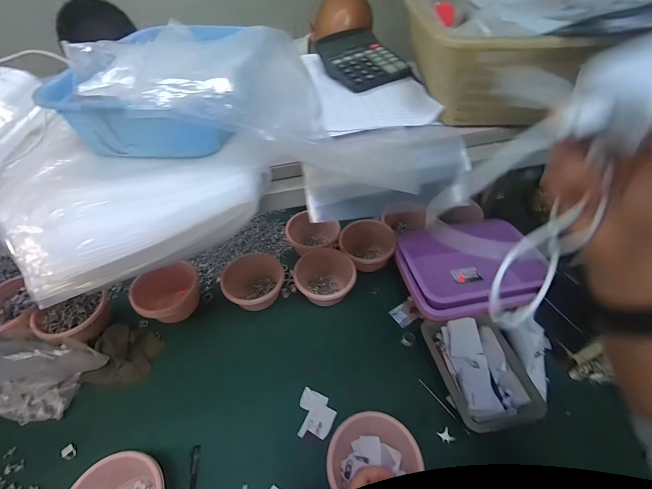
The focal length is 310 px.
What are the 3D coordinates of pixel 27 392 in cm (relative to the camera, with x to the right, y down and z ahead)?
(-58.2, 28.9, 61.0)

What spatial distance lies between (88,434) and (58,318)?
0.812 ft

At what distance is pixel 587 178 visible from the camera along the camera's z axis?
197mm

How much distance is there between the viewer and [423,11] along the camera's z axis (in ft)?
1.28

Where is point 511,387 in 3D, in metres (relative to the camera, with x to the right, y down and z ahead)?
(0.358, 0.277, 0.604)

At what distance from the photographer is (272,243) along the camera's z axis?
0.92 metres

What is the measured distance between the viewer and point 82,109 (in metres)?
0.31

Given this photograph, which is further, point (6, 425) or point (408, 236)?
point (408, 236)

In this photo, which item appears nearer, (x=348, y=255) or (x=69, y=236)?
(x=69, y=236)

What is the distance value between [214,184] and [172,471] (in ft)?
1.99

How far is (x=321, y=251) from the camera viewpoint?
785 millimetres

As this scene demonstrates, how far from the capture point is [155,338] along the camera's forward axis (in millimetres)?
722

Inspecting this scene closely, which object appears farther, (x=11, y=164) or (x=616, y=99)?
(x=11, y=164)

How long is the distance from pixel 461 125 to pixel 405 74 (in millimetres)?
149

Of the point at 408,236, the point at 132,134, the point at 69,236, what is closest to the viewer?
the point at 69,236

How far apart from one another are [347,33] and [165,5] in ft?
4.57

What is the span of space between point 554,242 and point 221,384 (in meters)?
0.74

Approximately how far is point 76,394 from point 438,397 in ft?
2.39

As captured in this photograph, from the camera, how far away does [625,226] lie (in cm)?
18.8

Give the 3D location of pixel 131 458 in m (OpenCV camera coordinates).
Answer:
(-0.314, 0.346, 0.504)

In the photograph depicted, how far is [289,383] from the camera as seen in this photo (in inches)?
30.44

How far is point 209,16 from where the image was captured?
1.51 metres

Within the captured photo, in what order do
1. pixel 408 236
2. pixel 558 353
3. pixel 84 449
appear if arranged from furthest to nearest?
pixel 408 236, pixel 558 353, pixel 84 449
